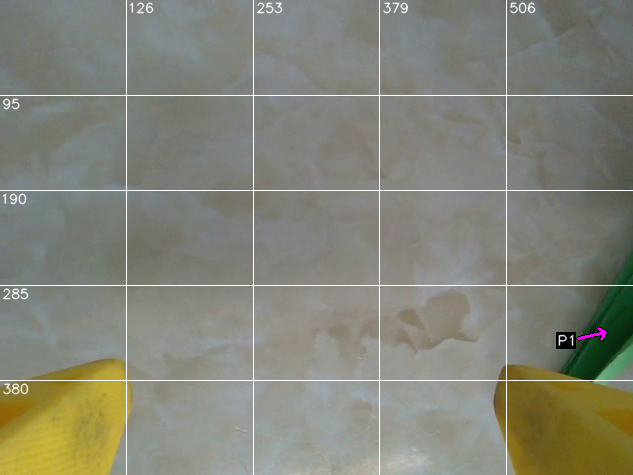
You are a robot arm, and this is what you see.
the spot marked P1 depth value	21 cm.
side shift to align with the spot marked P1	Right 16 cm.
